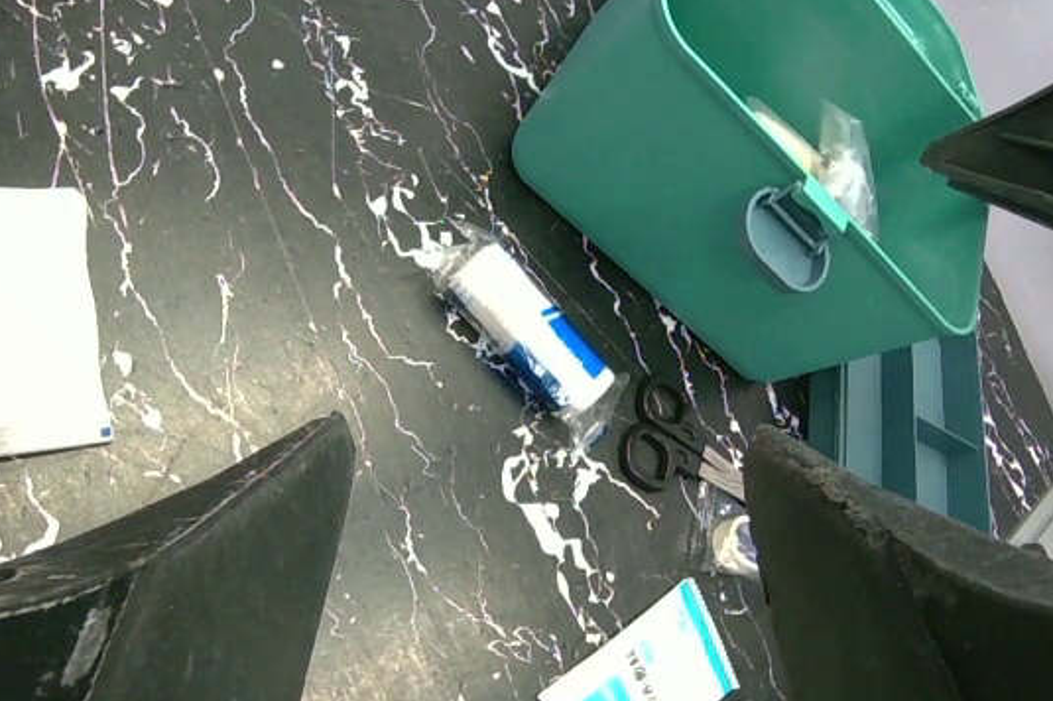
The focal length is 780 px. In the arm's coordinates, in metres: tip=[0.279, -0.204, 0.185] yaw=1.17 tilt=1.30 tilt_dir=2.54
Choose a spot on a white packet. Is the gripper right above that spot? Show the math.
White packet: at (642, 690)
Where the gripper would land: (278, 535)
Offset right in the image ≈ 0.167 m
Offset up in the image ≈ -0.055 m
Image right, in the arm's axes = (cos(yaw), sin(yaw)) = (cos(1.17), sin(1.17)) = (0.390, 0.921)
Image up, in the arm's axes = (-sin(yaw), cos(yaw)) = (-0.921, 0.390)
Move = offset right * image right + offset up * image up = 0.167 * (0.390, 0.921) + (-0.055) * (-0.921, 0.390) = (0.116, 0.132) m
Goal = tip + move = (0.279, -0.204) + (0.116, 0.132) = (0.395, -0.072) m
Length of the move = sqrt(0.116^2 + 0.132^2) = 0.176 m
Lined up (within 0.02 m)? 0.176 >= 0.02, so no
